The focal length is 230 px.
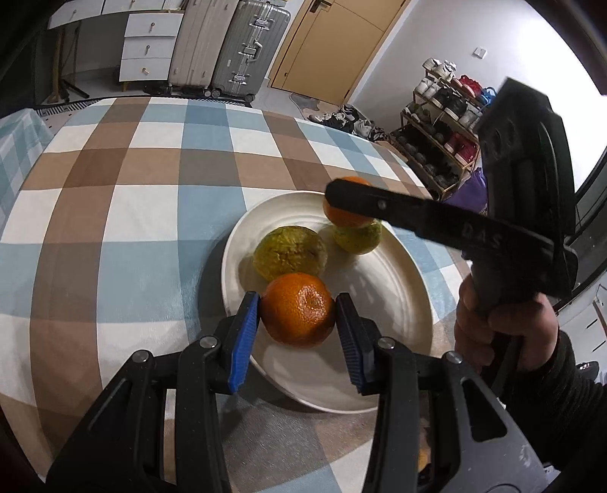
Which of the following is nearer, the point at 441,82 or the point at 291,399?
the point at 291,399

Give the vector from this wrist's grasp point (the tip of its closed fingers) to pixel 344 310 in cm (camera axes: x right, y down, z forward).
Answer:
(2.2, 0.0, -2.6)

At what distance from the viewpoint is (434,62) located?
44.67 inches

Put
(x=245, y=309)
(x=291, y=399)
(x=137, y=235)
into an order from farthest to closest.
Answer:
(x=137, y=235), (x=291, y=399), (x=245, y=309)

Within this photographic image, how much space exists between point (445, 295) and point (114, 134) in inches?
18.91

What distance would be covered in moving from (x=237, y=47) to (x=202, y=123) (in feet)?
4.297

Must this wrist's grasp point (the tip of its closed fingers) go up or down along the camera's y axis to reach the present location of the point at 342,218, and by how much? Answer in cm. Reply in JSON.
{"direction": "up", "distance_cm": 4.9}

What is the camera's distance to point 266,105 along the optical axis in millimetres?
1554

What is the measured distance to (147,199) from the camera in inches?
6.90

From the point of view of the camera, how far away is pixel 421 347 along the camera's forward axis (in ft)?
0.568

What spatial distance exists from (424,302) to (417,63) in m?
2.341

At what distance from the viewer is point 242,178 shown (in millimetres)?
241

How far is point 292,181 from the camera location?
0.895ft

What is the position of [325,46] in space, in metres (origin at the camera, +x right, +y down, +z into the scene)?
(0.264, -1.793, 1.637)

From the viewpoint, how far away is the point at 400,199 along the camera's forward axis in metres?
0.121

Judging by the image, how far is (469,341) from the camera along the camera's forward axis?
12.4 centimetres

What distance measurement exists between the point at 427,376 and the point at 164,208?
212 millimetres

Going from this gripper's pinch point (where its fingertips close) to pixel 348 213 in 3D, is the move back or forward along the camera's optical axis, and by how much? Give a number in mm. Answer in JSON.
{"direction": "forward", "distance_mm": 35}

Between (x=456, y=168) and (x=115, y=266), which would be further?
(x=456, y=168)

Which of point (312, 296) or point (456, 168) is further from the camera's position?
point (456, 168)

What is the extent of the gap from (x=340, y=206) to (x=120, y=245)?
165 millimetres

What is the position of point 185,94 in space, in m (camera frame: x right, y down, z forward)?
(-0.734, -0.938, 1.195)

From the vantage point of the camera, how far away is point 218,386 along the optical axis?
63mm

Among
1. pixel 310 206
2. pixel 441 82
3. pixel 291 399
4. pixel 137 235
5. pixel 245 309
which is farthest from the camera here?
pixel 441 82

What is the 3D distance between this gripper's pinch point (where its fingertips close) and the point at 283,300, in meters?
0.021

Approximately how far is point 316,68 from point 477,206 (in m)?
1.875

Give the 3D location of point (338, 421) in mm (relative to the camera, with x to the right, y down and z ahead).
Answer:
(29, 133, 128)
